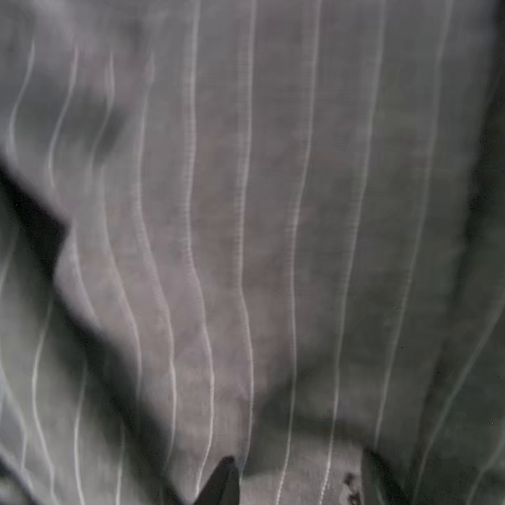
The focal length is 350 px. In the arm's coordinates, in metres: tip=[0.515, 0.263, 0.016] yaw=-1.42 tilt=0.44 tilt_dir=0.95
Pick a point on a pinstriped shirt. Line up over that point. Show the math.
Pinstriped shirt: at (217, 239)
Spot straight below the gripper: (293, 475)
Error right in the picture ~ -0.017 m
Error up in the picture ~ 0.060 m
Picture right, in the arm's axes = (cos(yaw), sin(yaw)) = (cos(-1.42), sin(-1.42)) = (0.150, -0.989)
Picture up, in the arm's axes = (-sin(yaw), cos(yaw)) = (0.989, 0.150)
Move = error right * picture right + error up * picture up = -0.017 * (0.150, -0.989) + 0.060 * (0.989, 0.150) = (0.057, 0.026) m
Target = tip + move = (0.515, 0.263) + (0.057, 0.026) = (0.572, 0.289) m
Distance to move = sqrt(0.057**2 + 0.026**2) = 0.063 m
Lined up before the move (within 0.02 m)? 0.063 >= 0.02, so no
